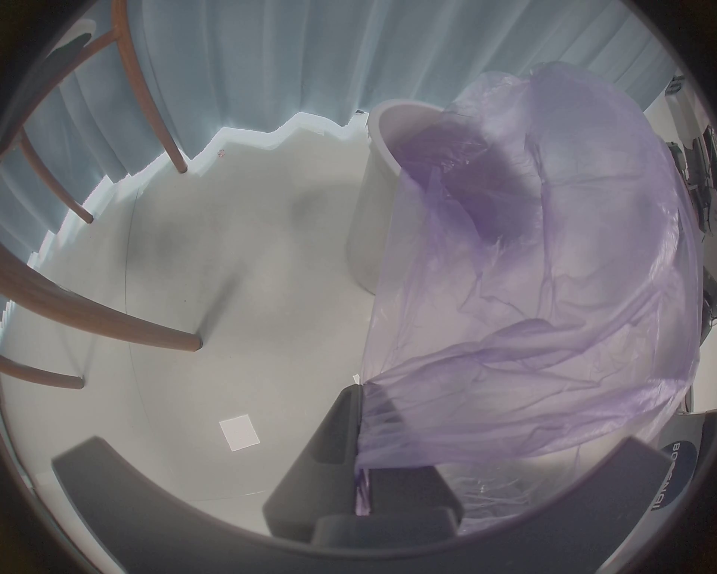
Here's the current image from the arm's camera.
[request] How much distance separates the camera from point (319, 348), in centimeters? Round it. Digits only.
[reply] 30
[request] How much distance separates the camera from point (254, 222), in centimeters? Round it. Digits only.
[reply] 34
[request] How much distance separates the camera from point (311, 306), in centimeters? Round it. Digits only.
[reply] 32
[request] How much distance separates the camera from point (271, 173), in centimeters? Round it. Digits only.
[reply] 38
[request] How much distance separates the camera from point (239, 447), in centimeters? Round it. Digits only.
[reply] 22
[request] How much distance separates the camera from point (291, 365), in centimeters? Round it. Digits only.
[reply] 28
